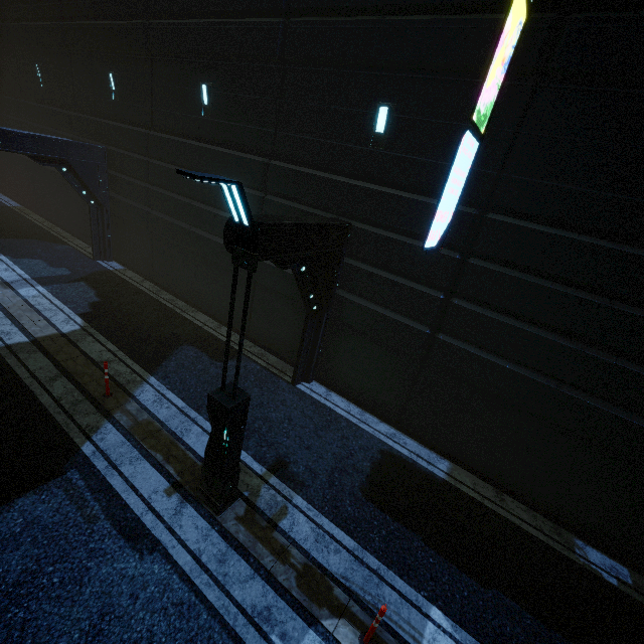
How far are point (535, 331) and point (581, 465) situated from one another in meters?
3.10

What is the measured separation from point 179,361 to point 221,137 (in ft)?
23.4

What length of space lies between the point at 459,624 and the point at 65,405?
8809mm

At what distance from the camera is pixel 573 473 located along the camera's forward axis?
6996 millimetres

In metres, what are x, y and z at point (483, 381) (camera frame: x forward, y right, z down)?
(7.37, 3.70, 1.37)

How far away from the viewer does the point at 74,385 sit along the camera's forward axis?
793cm

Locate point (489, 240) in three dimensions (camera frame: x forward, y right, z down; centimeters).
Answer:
(663, 345, -167)

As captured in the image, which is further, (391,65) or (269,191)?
(269,191)

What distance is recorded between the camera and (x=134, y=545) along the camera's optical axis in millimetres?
5145

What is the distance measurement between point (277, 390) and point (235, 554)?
14.6ft

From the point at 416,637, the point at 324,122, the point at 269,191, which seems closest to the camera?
the point at 416,637

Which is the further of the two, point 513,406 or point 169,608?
point 513,406

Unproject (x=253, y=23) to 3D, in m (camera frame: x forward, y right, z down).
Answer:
(8.41, -1.80, -7.79)

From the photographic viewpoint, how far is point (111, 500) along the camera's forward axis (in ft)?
18.6

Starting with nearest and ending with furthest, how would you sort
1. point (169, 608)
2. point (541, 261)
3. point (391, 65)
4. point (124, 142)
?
point (169, 608) < point (541, 261) < point (391, 65) < point (124, 142)

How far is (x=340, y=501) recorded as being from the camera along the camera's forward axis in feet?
21.8

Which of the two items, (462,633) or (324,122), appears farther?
(324,122)

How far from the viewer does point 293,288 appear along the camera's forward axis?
9781 millimetres

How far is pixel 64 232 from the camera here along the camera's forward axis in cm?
1756

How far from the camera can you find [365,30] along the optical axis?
274 inches

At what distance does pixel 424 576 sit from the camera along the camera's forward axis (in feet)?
18.6

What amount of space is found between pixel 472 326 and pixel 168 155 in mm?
11514

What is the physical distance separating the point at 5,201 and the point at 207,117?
19220 millimetres
